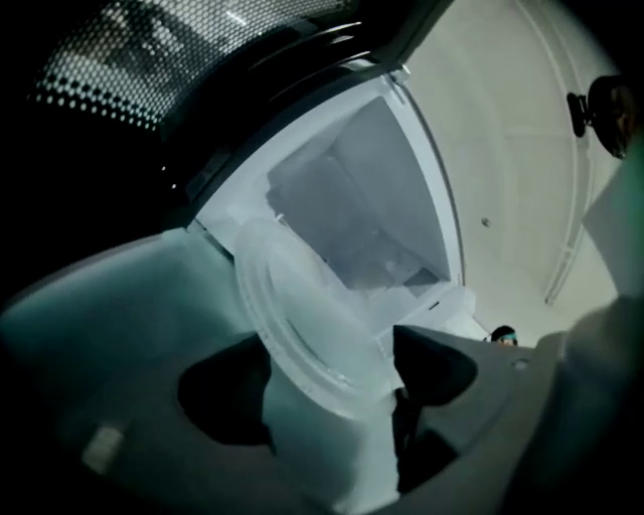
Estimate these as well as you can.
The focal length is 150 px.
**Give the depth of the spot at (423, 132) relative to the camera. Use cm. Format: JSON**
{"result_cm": 12.1}

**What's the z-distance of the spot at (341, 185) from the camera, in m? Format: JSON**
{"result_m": 0.387}

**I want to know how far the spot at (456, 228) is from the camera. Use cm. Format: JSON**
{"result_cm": 17.8}

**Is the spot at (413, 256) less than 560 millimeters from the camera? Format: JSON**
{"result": true}

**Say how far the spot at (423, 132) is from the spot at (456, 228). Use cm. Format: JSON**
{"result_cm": 13.7}

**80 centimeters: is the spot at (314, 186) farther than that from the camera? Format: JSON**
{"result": false}

